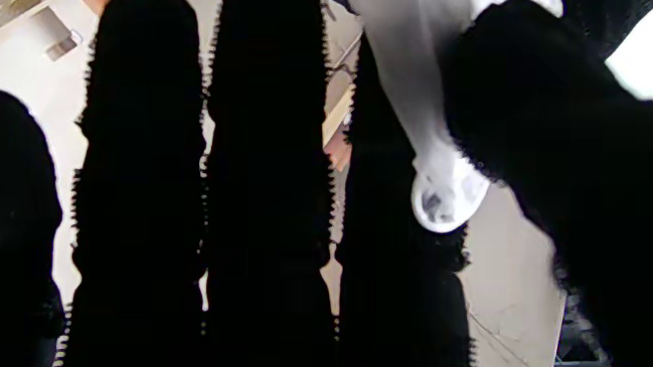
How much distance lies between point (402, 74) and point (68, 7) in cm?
78.9

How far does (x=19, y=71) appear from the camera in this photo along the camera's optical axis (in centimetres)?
68.3

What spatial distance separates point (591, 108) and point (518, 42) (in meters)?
0.02

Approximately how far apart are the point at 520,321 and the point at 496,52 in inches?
46.26

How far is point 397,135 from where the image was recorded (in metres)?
0.10

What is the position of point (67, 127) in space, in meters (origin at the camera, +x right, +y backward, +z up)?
(-0.349, -0.705, 0.075)

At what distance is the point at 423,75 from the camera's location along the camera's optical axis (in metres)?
0.10

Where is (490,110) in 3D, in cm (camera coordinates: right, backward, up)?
(2.3, -8.1, 1.1)

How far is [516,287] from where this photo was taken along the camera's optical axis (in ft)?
3.91

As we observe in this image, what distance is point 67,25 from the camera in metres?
0.74

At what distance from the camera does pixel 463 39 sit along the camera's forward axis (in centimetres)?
8.9

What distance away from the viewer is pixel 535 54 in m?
0.08

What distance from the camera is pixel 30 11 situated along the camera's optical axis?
25.25 inches

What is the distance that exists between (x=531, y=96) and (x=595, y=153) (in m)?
0.01

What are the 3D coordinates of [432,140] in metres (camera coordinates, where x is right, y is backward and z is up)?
(0.018, -0.099, 0.008)

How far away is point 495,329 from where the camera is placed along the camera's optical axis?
111.7cm

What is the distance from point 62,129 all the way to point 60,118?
0.057 ft

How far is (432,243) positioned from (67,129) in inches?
27.83
